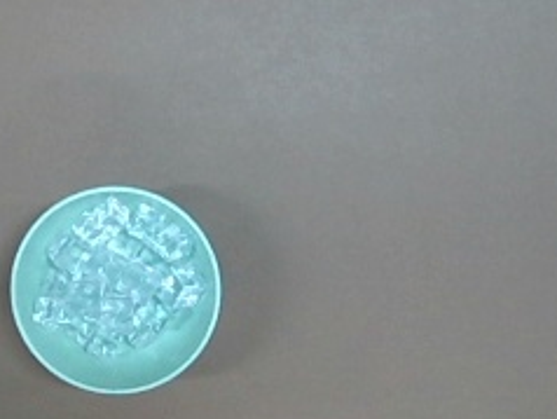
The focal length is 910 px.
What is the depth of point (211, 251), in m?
0.57
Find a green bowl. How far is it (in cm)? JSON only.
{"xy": [115, 293], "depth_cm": 60.1}
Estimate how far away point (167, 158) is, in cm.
61.7
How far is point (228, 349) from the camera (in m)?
0.63
